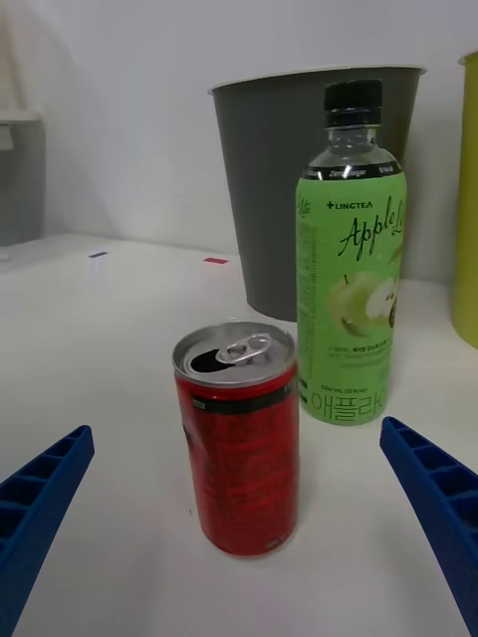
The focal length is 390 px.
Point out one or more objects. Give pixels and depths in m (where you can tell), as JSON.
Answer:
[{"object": "bright green bottle", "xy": [350, 269], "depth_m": 0.217}, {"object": "gray bin", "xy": [289, 180], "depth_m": 0.344}, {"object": "small red can", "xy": [239, 444], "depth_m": 0.154}, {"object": "light green bin", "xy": [468, 198]}]

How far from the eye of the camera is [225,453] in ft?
0.512

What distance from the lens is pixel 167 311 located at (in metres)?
0.475

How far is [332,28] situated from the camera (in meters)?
0.446

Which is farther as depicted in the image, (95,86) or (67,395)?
(95,86)

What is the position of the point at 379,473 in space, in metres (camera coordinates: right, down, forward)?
(0.085, 0.092, 0.231)

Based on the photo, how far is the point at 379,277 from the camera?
22.0cm

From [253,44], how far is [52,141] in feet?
1.854

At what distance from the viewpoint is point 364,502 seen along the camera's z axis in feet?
0.701

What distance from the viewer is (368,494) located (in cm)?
21.8

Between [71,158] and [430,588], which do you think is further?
[71,158]

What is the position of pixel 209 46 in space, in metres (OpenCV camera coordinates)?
(-0.040, -0.389, 0.550)

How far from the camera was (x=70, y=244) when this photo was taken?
0.845 metres

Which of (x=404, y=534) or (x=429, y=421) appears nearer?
(x=404, y=534)

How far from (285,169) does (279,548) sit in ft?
0.942

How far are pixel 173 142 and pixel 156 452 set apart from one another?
56.1cm

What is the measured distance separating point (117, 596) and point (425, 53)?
53.0 centimetres

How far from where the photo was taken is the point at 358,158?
8.08 inches
